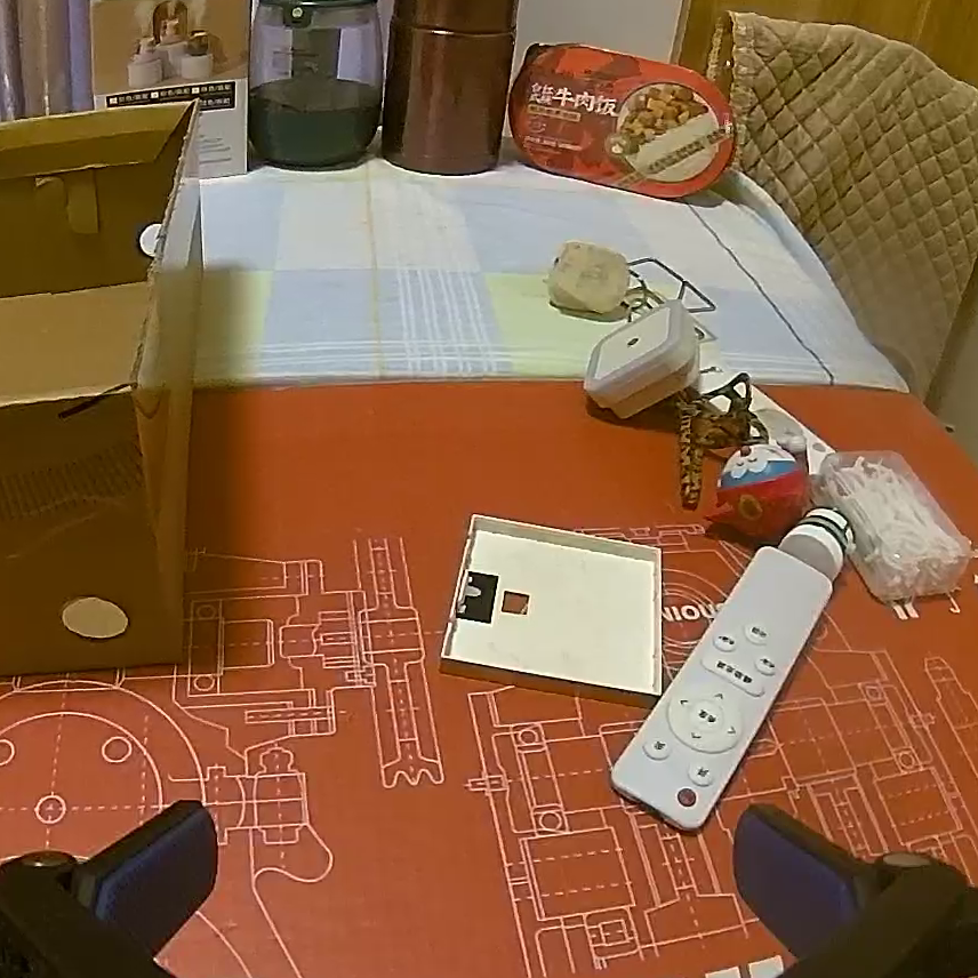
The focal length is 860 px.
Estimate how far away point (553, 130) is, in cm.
70.1
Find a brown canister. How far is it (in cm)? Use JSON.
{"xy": [453, 67], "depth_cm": 62.8}
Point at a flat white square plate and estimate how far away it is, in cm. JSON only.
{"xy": [558, 609], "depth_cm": 36.4}
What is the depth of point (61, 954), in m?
0.072
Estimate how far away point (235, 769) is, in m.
0.295
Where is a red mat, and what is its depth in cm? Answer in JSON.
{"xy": [384, 814], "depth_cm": 29.0}
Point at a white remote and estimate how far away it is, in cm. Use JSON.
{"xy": [715, 683], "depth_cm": 32.8}
